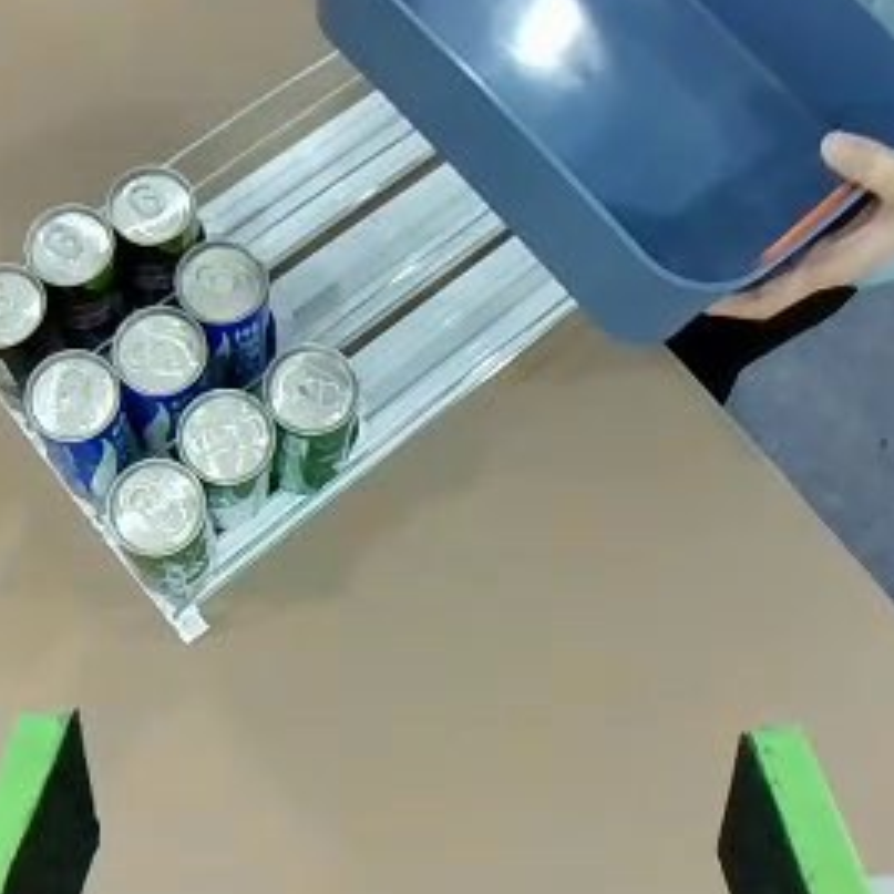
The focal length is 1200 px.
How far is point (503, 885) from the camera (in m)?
0.70
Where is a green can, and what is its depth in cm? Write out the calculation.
Position in the image: (314, 393)
Opposite edges: (274, 420), (357, 420)
Size in the image = 357 - 274 = 83 px
True size ≈ 4.4 cm
Distance from the camera = focal length · true size / size in the image = 1200 · 4.4 / 83 = 63.6 cm
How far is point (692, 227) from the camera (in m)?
0.59
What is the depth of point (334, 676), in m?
0.73
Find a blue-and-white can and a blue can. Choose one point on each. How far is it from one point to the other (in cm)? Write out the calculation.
Blue-and-white can: pixel (161, 353), depth ≈ 63.2 cm
Blue can: pixel (71, 400), depth ≈ 62.0 cm
Offset across the image ≈ 5.3 cm
Depth offset = 63.2 - 62.0 = 1.2 cm
Total distance = √(offset across the image² + depth offset²) = √(5.3² + 1.2²) = 5.4 cm
